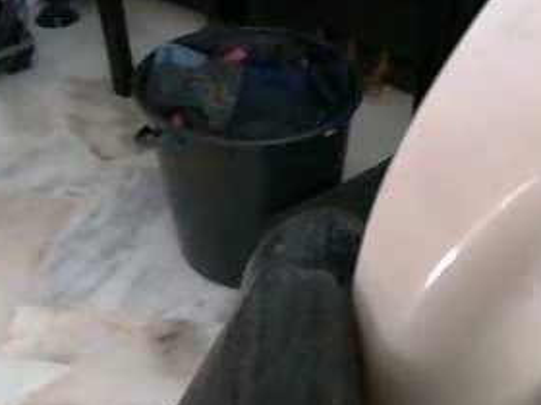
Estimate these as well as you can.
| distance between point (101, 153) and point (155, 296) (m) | 0.35 |
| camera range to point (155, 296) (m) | 1.09 |
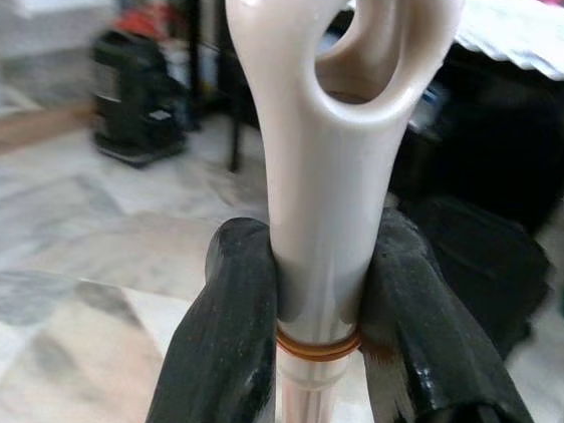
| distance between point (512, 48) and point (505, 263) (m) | 0.50 |
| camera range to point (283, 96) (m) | 0.06 |
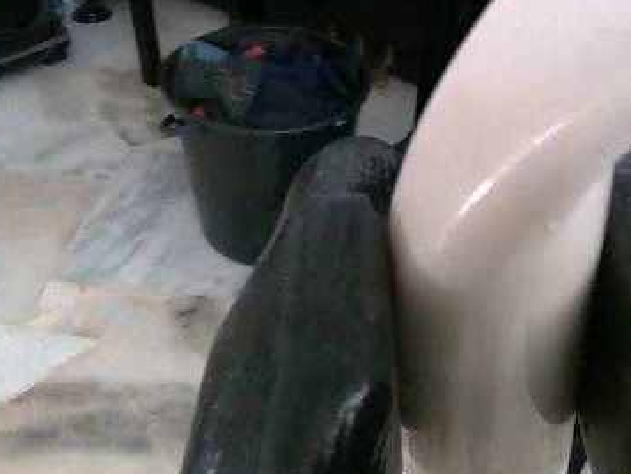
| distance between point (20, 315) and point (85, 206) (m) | 0.22 |
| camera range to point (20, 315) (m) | 1.04 |
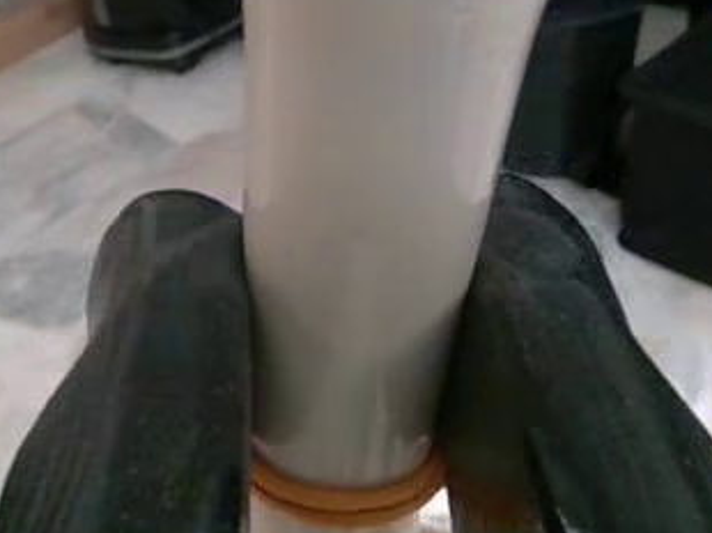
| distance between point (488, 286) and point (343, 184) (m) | 0.02 |
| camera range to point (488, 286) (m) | 0.08 |
